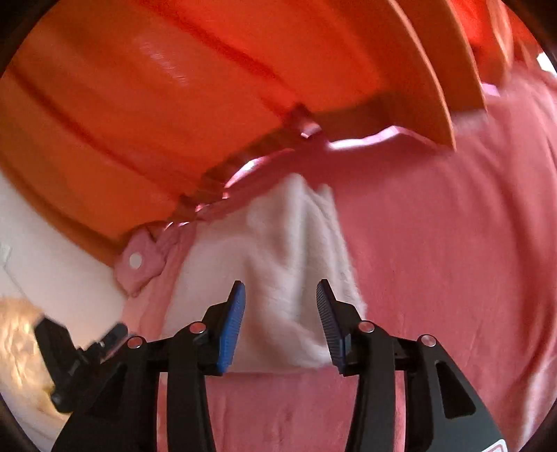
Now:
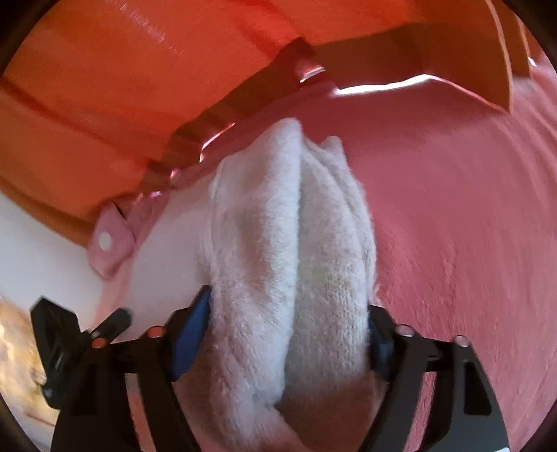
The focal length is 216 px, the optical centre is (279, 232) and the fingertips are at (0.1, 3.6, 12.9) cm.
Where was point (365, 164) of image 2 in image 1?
[346, 202]
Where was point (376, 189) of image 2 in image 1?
[351, 219]
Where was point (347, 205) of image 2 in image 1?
[332, 235]
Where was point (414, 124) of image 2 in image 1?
[382, 169]
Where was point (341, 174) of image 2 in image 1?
[329, 213]
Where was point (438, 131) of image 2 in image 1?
[398, 172]
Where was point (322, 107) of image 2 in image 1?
[319, 159]
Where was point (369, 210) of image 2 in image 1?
[345, 236]
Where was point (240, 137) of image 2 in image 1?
[258, 180]
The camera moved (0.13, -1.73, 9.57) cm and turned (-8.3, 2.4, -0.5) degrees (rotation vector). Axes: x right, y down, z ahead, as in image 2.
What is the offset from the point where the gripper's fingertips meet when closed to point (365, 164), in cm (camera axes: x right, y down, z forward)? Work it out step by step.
In image 1: (346, 202)
Lens distortion: too large to triangulate
Depth: about 16.3 cm
Right of the camera: about 7.1 cm
Down from the camera: about -5.7 cm
From the fingertips = (right, down, depth) - fingertips = (7.1, -5.7, 16.3) - (0.1, 3.6, 12.9) = (7.0, -9.3, 3.4) cm
Between the fingers? no
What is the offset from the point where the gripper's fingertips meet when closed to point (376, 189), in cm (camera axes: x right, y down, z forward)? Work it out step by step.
In image 1: (351, 219)
Lens distortion: too large to triangulate
Depth: about 14.7 cm
Right of the camera: about 7.2 cm
Down from the camera: about -3.2 cm
From the fingertips = (right, down, depth) - fingertips = (7.2, -3.2, 14.7) - (0.1, 3.6, 12.9) = (7.1, -6.8, 1.8) cm
Between the fingers? no
